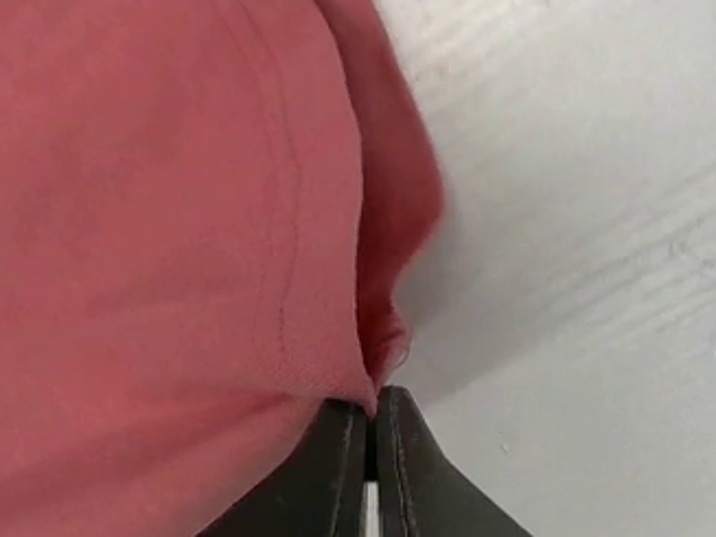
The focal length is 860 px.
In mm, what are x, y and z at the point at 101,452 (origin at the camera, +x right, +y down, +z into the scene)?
(-65, 47, 219)

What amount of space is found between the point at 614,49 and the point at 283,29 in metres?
0.07

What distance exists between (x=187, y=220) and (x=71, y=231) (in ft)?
0.10

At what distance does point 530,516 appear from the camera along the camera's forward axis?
0.691 ft

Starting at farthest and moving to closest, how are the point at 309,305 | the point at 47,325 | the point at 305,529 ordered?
the point at 47,325, the point at 309,305, the point at 305,529

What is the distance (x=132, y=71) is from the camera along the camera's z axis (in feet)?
0.67

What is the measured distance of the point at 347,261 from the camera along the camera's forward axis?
0.19m

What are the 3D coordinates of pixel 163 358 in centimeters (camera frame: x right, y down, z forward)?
(-4.7, 2.2, 21.0)

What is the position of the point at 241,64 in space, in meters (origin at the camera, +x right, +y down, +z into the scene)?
(-0.026, -0.046, 0.199)

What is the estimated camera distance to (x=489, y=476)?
0.692 feet

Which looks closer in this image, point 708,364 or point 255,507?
point 255,507

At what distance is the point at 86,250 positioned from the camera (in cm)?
21.3

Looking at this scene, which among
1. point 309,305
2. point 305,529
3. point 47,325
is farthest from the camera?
point 47,325

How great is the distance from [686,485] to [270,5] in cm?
14.9

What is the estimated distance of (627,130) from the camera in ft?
0.63

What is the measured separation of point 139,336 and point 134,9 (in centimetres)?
7.7

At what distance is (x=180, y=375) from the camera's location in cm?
21.0

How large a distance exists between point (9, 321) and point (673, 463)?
168mm

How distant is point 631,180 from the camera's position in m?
0.20

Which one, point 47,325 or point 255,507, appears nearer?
point 255,507

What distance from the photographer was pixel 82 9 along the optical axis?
204 mm

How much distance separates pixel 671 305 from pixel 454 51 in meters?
0.08

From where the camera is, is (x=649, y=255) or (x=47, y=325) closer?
(x=649, y=255)
